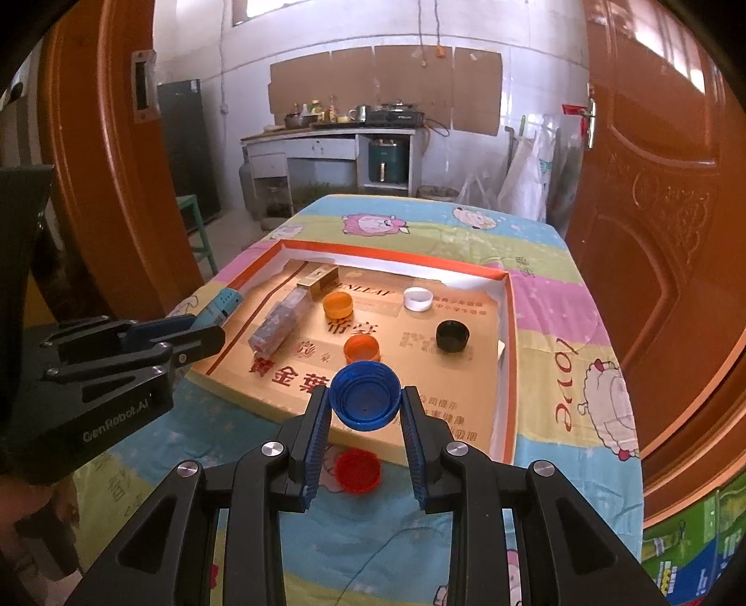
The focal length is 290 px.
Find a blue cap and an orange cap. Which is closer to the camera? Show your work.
Blue cap: pixel (366, 390), depth: about 12.7 cm
Orange cap: pixel (361, 346), depth: about 24.6 cm
Compare the depths: 12.7 < 24.6
Answer: blue cap
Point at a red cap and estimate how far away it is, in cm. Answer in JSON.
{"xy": [358, 468], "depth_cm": 17.4}
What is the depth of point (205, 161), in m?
2.150
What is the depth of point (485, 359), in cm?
24.1
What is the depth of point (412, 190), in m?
1.639
